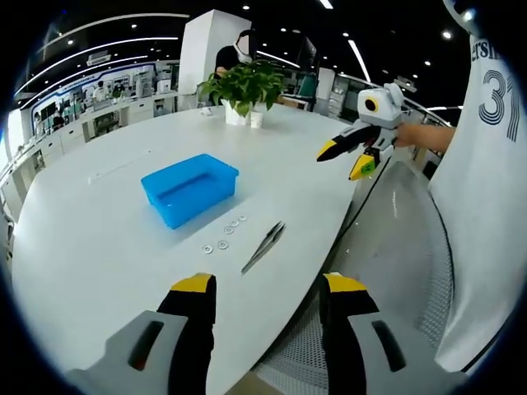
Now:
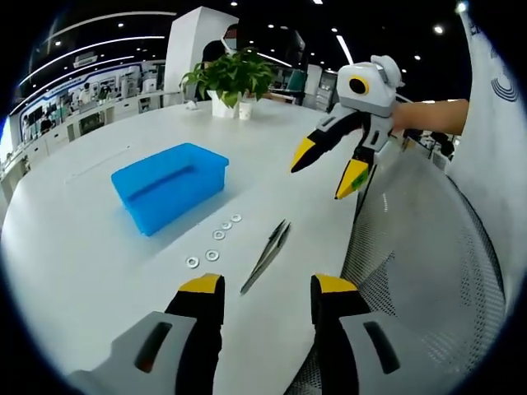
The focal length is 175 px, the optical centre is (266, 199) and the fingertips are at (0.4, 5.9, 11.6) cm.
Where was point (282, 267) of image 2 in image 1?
[274, 256]
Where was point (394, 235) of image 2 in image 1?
[375, 236]
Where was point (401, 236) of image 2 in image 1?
[380, 237]
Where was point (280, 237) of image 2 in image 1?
[275, 234]
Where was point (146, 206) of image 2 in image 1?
[174, 207]
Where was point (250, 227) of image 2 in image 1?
[253, 225]
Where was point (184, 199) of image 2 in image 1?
[202, 202]
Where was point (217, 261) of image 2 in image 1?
[226, 249]
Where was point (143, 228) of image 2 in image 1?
[169, 222]
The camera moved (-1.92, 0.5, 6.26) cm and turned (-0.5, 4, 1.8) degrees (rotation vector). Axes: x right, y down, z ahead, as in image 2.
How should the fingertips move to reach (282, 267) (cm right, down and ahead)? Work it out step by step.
Match in image 1: (274, 256)
Lens distortion: small
Corrected for the turn = (274, 256) rotated by (0.5, -4, -1.8) degrees = (264, 254)
Shift in x = 264 - 282 = -18 px
Pixels from centre = 264 - 266 = -2 px
Depth = (focal length * move right - pixels from centre * move ahead) / shift = (175 * (-1.92) - (-2) * 6.26) / (-18) = (-336 - (-12.52)) / (-18) = -323.48 / (-18) = 18.0 cm
Right of the camera ≈ 1.7 cm
Down from the camera ≈ 7.4 cm
From the fingertips = (right, down, depth) - fingertips = (1.7, 7.4, 18.0) - (0.4, 5.9, 11.6) = (1.3, 1.5, 6.4) cm
Between the fingers? no
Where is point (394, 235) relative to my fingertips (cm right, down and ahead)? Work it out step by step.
Match in image 1: (375, 236)
Lens distortion: too large to triangulate
Depth ≈ 20.0 cm
Right of the camera ≈ 18.7 cm
Down from the camera ≈ 5.3 cm
From the fingertips = (right, down, depth) - fingertips = (18.7, 5.3, 20.0) - (0.4, 5.9, 11.6) = (18.3, -0.6, 8.4) cm
Between the fingers? no
